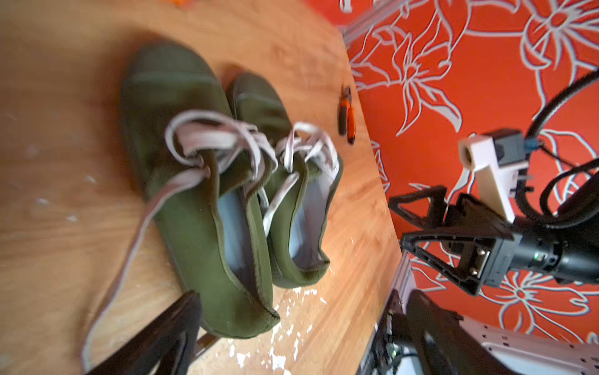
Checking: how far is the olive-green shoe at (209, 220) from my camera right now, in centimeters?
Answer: about 16.4 cm
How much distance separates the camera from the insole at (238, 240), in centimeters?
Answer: about 19.2 cm
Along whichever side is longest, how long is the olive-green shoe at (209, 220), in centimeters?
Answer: about 25.5 cm
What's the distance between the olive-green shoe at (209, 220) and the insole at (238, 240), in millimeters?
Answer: about 39 mm
